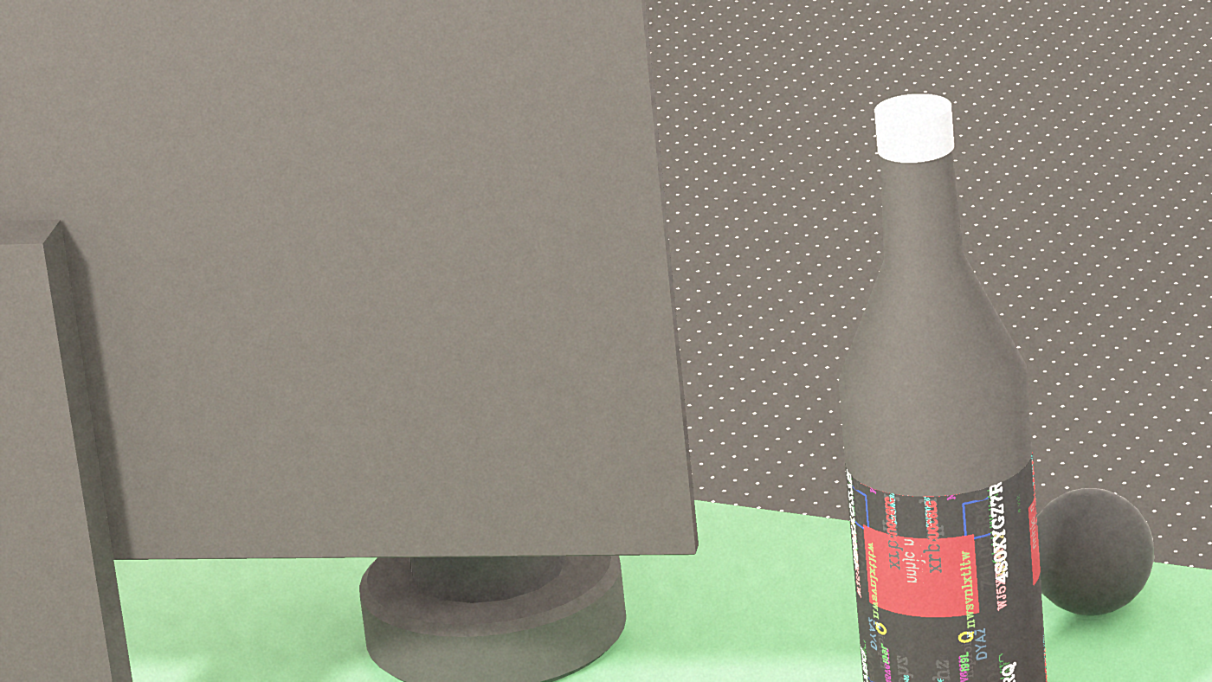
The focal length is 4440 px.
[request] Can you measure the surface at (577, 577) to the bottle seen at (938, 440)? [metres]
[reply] The surface at (577, 577) and the bottle seen at (938, 440) are 0.28 meters apart.
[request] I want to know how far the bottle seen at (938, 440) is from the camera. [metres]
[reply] The camera sees the bottle seen at (938, 440) at a depth of 1.76 meters.
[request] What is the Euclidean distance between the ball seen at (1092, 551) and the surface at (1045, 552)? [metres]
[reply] The Euclidean distance from the ball seen at (1092, 551) to the surface at (1045, 552) measures 0.02 meters.
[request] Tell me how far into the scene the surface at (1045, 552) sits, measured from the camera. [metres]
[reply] The scene depth at the surface at (1045, 552) is 1.96 meters.
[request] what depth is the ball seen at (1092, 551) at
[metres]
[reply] Looking through the camera, the ball seen at (1092, 551) is about 1.95 meters away.
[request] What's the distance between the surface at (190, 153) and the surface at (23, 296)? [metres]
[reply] A string stretched from the surface at (190, 153) to the surface at (23, 296) would measure 0.09 meters.
